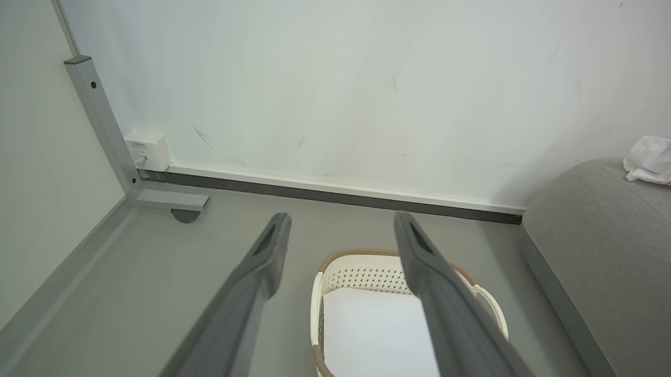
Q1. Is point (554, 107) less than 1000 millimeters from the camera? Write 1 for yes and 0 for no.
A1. 1

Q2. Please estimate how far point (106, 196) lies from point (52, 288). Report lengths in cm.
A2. ~20.3 centimeters.

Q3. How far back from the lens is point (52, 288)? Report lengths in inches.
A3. ~17.9 inches.

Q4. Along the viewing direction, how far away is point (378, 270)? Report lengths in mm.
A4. ~521 millimeters.

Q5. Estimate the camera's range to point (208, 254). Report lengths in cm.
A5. ~61.4 centimeters.

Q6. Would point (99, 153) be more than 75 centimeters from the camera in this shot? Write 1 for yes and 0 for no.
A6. 0

